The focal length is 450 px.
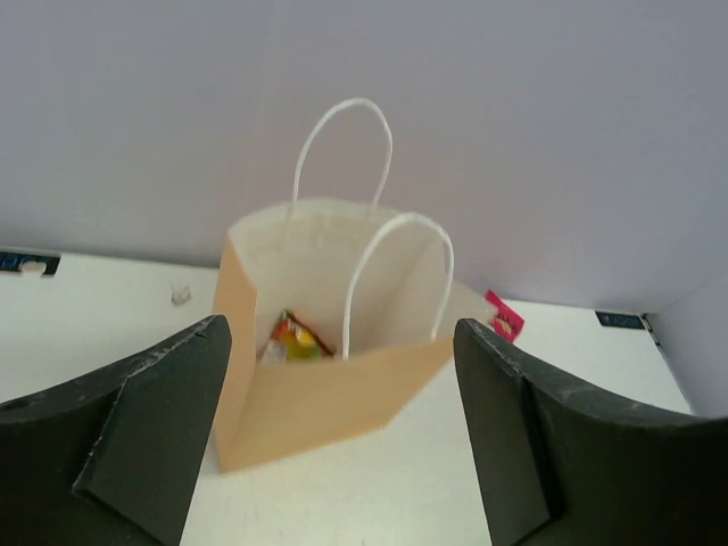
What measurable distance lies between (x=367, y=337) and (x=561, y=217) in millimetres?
321

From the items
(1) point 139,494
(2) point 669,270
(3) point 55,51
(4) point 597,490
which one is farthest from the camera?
(2) point 669,270

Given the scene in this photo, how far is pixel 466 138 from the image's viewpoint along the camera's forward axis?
1.655 ft

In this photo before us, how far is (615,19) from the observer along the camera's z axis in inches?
16.31

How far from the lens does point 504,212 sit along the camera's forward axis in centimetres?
60.5

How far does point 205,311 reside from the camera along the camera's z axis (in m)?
0.59

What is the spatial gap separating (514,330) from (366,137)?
0.41 metres

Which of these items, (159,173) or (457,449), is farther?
(457,449)

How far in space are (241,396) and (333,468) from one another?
239 mm

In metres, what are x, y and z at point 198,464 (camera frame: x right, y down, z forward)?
(-0.044, 0.053, 0.125)

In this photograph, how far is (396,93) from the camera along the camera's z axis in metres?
0.46

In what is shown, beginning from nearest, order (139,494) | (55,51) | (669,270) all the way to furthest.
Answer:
(139,494)
(55,51)
(669,270)

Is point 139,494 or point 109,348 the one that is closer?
point 139,494

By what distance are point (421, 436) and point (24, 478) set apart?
1.843 ft

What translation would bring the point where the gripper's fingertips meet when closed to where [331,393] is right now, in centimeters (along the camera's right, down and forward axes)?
(-1.4, 7.6, 21.0)

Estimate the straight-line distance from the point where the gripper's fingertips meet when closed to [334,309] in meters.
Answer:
0.37

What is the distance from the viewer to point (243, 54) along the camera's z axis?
408 mm

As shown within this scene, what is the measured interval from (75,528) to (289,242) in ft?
1.17

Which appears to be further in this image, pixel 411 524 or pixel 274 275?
pixel 411 524

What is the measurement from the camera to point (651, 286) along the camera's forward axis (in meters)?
0.79

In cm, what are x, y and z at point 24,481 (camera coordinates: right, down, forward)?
(-4.5, 2.8, 6.1)

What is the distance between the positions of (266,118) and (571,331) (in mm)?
620

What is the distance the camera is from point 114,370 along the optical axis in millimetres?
97

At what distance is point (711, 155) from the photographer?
0.56 metres

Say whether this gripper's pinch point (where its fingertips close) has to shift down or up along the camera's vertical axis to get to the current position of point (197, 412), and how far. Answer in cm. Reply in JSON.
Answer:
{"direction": "down", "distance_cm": 2.0}

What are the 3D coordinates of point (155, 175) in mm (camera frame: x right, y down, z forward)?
(-227, -115, 504)

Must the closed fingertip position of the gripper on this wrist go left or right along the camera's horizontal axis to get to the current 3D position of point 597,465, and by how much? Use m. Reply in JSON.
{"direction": "right", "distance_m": 0.039}
